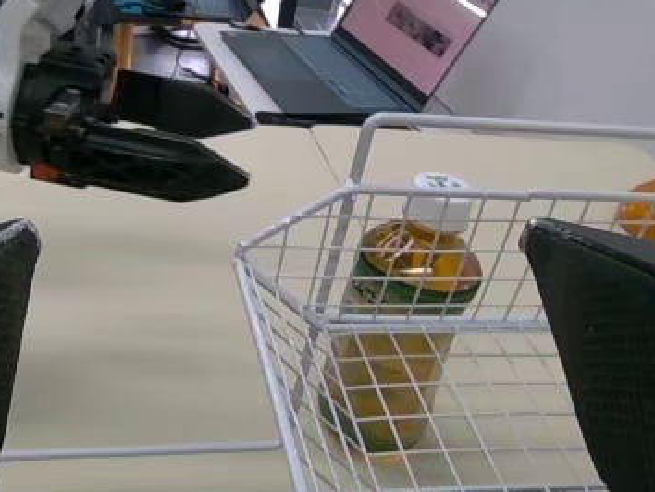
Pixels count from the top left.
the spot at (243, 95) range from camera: 100.4cm.
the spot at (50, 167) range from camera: 30.2cm.
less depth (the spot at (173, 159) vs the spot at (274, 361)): The spot at (274, 361).
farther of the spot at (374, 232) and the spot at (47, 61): The spot at (374, 232).
